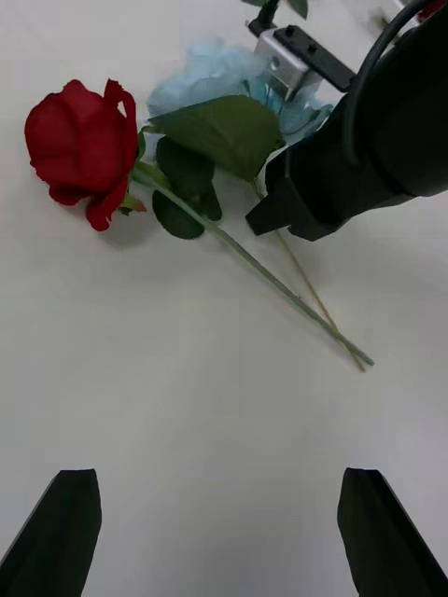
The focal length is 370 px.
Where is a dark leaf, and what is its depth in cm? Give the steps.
Pixel: (175, 220)
Edges: (152, 202), (195, 237)
Apparent span = sqrt((195 - 152)**2 + (237 - 202)**2) = 55 px
Physical span ~ 4.4 cm
Depth = focal length * physical span / apparent span = 370 * 4.4 / 55 = 29.6 cm
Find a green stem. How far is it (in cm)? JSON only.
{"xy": [140, 173], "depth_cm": 26.5}
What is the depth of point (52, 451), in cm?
21.1
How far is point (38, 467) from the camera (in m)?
0.206
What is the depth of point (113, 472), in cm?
22.0
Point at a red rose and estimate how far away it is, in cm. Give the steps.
Pixel: (77, 142)
Edges: (30, 155), (135, 155)
Apparent span = 135 - 30 = 105 px
Physical span ~ 6.5 cm
Depth = focal length * physical span / apparent span = 370 * 6.5 / 105 = 22.9 cm
